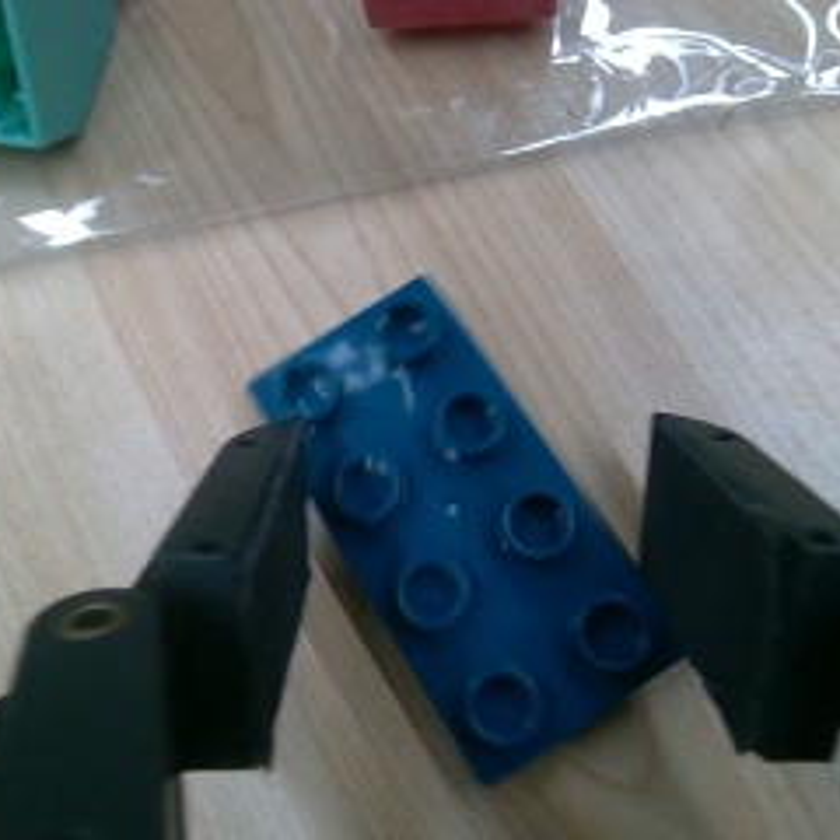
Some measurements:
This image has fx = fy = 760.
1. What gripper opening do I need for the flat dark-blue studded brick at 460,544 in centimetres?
3.3
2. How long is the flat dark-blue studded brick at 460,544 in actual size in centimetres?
6.5
